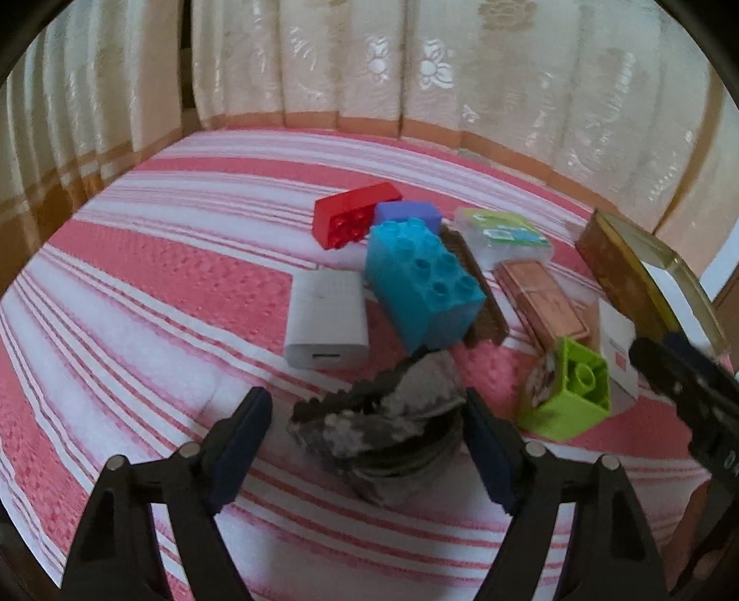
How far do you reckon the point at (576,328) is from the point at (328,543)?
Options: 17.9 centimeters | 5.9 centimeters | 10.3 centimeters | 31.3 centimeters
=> 17.9 centimeters
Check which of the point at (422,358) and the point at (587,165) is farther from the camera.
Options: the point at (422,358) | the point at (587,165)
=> the point at (587,165)
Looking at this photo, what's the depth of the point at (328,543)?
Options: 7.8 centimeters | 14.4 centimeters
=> 7.8 centimeters
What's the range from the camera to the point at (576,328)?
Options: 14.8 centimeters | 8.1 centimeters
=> 14.8 centimeters
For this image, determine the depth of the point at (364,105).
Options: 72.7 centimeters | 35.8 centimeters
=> 35.8 centimeters
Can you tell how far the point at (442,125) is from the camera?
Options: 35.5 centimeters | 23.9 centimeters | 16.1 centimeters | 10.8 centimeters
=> 35.5 centimeters
